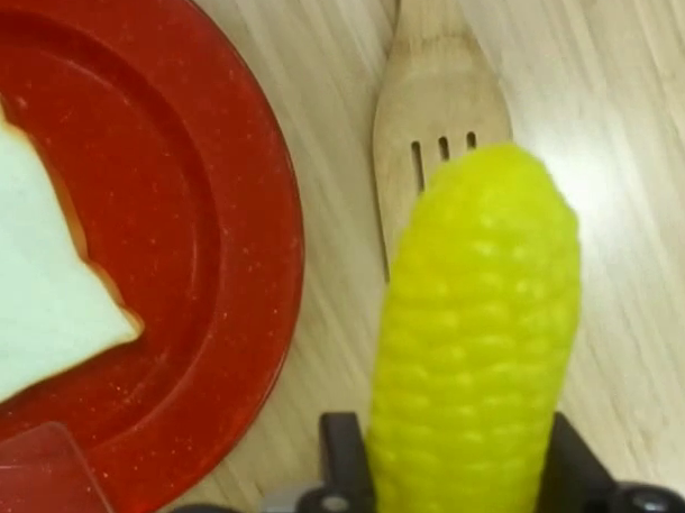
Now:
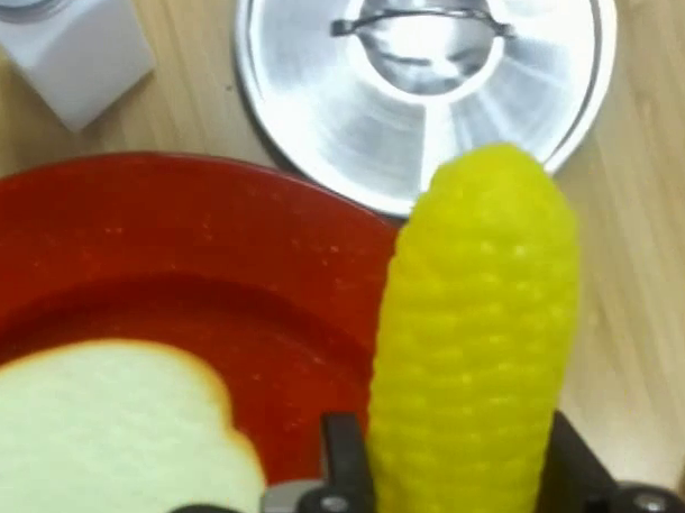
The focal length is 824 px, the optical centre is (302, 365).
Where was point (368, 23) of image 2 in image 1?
out of view
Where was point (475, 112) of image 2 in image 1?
out of view
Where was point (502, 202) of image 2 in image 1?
moved
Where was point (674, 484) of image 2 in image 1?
[363, 112]
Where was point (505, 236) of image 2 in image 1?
moved
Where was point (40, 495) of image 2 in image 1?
out of view
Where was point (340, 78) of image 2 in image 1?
out of view
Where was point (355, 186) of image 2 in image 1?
out of view
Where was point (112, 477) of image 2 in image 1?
out of view
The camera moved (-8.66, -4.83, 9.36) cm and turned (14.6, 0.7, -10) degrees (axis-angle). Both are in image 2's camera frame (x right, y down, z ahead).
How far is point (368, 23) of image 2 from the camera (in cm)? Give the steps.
Same point in image 1: out of view, so can't triangulate
Estimated depth: about 25.2 cm
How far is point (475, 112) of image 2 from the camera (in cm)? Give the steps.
Same point in image 1: out of view, so can't triangulate
Estimated depth: about 25.4 cm
